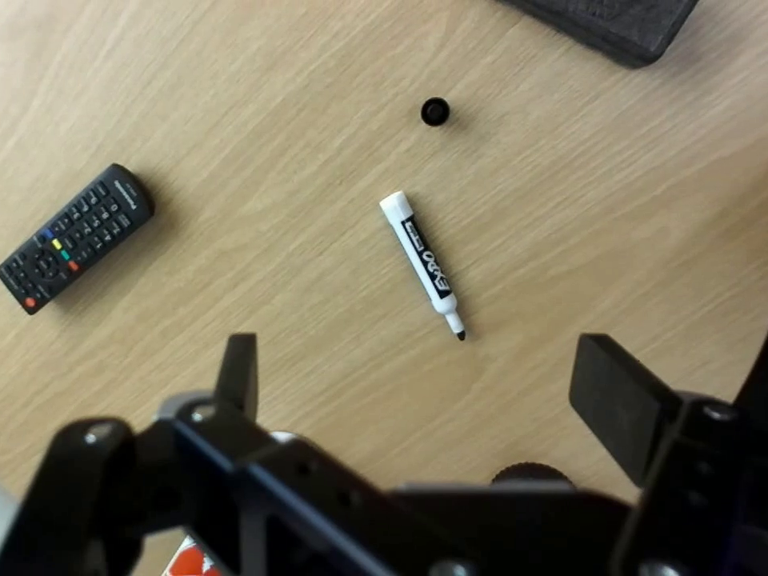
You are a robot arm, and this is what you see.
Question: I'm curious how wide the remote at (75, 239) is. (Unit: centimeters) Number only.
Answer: 5.0

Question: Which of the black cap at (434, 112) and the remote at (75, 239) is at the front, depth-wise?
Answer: black cap

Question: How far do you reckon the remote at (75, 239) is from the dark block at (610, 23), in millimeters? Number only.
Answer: 400

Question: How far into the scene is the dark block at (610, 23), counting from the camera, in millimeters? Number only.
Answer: 340

